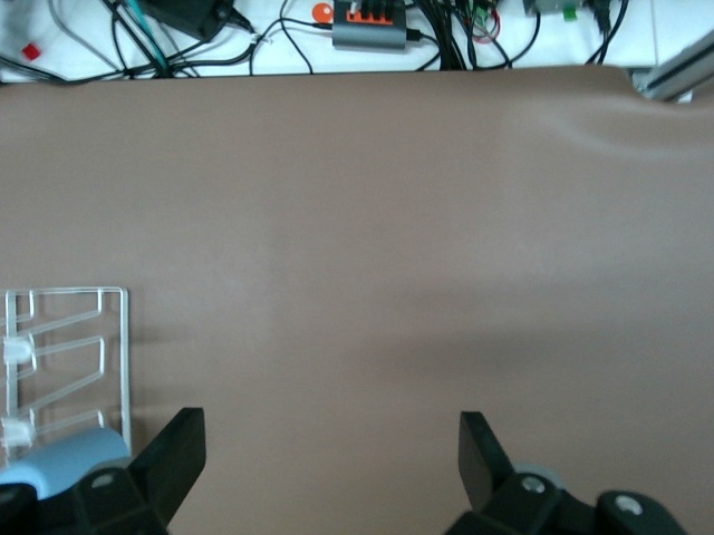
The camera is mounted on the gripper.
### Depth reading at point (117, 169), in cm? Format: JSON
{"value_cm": 52.4}

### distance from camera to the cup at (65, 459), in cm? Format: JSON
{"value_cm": 38.3}

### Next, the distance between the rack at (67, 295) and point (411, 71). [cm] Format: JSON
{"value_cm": 50.7}

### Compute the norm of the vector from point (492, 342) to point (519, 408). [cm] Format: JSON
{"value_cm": 9.0}

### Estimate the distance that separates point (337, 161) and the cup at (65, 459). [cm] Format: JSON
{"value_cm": 41.9}

